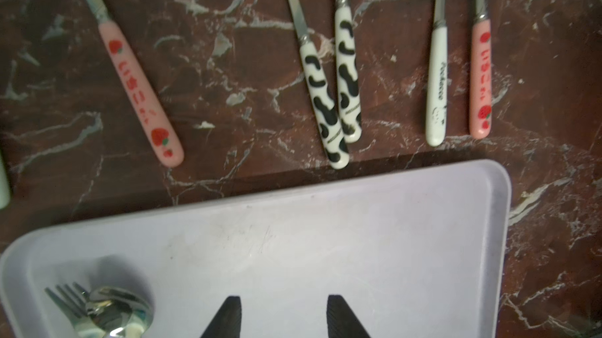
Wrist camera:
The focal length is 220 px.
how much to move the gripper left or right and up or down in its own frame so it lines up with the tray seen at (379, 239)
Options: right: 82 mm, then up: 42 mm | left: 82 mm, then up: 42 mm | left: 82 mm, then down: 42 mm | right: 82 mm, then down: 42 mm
right: 82 mm, then down: 42 mm
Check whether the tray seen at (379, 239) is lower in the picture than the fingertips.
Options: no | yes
no
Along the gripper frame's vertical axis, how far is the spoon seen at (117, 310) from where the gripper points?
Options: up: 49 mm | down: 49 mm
down: 49 mm
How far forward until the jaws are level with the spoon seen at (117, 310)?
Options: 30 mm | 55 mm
30 mm
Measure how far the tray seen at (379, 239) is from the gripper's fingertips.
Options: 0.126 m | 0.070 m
0.126 m
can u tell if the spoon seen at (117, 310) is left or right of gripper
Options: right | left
left
